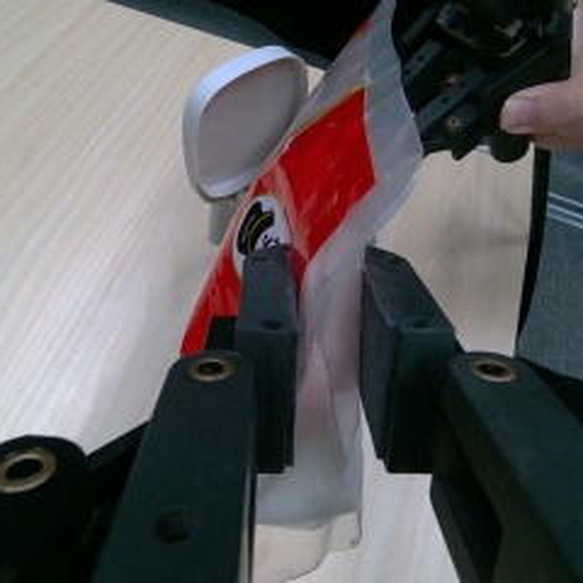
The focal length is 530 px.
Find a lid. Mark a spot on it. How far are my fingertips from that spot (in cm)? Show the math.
Where the fingertips would meet: at (333, 301), depth ≈ 11.2 cm
Lid: at (246, 100), depth ≈ 26.7 cm
Forward = object depth − fingertip depth = 26.7 − 11.2 = 15.5 cm
Right of the fingertips ≈ -3.0 cm
Down from the fingertips ≈ -9.9 cm
Total distance = √(forward² + right² + down²) = √(15.5² + (-3.0)² + (-9.9)²) = 18.6 cm
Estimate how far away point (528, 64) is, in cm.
24.2
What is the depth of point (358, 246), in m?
0.102
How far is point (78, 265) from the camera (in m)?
0.388
